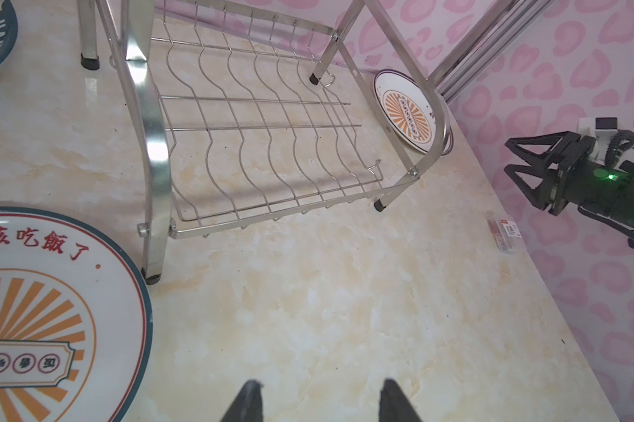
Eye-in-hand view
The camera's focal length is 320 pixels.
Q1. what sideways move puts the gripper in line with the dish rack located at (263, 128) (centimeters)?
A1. Left: 6.8 centimeters

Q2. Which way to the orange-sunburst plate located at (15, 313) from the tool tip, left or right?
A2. Left

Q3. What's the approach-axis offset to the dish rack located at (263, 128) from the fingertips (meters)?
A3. 0.357 meters

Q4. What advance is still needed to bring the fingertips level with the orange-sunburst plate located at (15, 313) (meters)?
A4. 0.106 meters

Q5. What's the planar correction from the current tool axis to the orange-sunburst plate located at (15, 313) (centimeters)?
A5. Left: 20.4 centimeters and down: 6.2 centimeters

